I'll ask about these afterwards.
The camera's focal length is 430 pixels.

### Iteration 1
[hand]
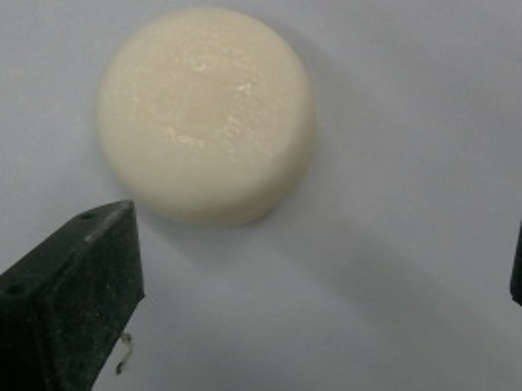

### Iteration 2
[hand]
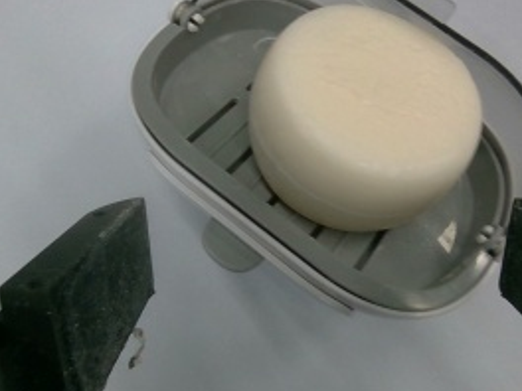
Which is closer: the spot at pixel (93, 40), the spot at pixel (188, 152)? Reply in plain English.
Between the spot at pixel (93, 40) and the spot at pixel (188, 152), the lens is nearest to the spot at pixel (188, 152).
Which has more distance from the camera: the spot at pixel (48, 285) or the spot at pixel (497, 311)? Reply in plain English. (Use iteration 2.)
Of the spot at pixel (497, 311) and the spot at pixel (48, 285), the one farther from the camera is the spot at pixel (497, 311).
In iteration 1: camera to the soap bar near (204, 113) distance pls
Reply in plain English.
The soap bar near (204, 113) has a depth from the camera of 12.0 cm.
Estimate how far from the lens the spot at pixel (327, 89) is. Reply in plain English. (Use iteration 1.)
The spot at pixel (327, 89) lies at roughly 15.3 cm from the camera.
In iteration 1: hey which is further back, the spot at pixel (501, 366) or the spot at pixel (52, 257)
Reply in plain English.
For the spot at pixel (501, 366) versus the spot at pixel (52, 257), the deeper object is the spot at pixel (501, 366).
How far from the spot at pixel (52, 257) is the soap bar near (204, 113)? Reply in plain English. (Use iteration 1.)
The actual distance between the soap bar near (204, 113) and the spot at pixel (52, 257) is close to 6.1 cm.
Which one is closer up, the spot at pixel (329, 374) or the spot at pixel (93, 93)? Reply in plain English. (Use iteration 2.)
Of the spot at pixel (329, 374) and the spot at pixel (93, 93), the shallower in depth is the spot at pixel (329, 374).
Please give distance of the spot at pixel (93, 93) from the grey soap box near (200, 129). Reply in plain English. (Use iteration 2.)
The grey soap box near (200, 129) lies at a distance from the spot at pixel (93, 93) of about 7.8 cm.
